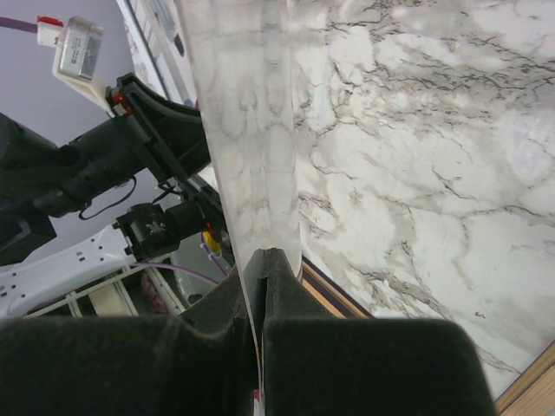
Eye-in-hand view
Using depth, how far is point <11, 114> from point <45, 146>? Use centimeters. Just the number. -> 47.1
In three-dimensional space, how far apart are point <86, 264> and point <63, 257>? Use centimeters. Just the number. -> 3.3
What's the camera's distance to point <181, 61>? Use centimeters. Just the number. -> 46.9
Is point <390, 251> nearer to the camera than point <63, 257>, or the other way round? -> point <390, 251>
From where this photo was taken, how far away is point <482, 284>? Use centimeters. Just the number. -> 23.4
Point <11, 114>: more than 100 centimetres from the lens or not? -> No
